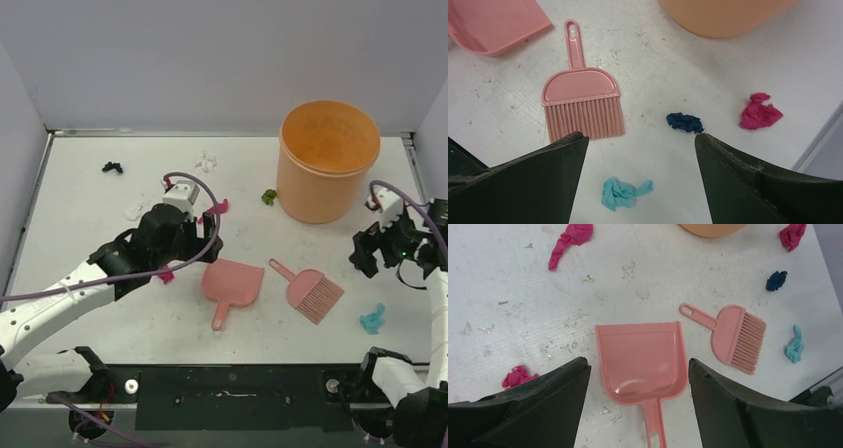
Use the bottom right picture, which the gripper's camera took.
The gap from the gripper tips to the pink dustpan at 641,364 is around 18.6 centimeters.
